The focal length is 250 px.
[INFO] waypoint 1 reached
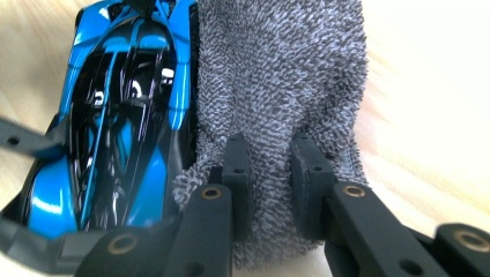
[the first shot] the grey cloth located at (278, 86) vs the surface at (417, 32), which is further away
surface at (417, 32)
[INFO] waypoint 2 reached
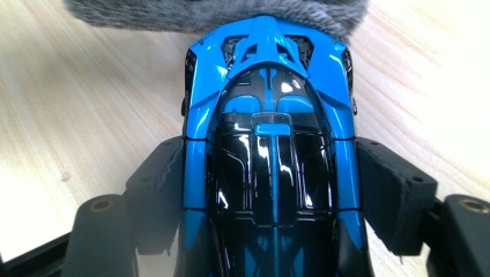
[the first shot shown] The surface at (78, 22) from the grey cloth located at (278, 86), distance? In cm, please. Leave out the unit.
12.3
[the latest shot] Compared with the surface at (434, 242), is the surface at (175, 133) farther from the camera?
Yes.
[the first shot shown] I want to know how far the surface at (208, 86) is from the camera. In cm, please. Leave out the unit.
10.1
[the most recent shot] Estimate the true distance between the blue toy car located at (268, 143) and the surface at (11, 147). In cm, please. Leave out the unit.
19.2
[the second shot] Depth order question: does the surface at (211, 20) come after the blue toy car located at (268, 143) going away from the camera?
Yes.
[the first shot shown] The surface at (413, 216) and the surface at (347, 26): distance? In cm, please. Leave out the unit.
9.0
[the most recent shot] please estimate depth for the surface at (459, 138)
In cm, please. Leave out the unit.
16.5
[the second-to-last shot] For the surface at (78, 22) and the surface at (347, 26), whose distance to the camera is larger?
surface at (78, 22)
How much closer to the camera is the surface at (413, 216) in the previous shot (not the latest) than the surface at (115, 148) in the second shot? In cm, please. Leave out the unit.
5.5
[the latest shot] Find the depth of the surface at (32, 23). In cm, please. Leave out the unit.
21.0
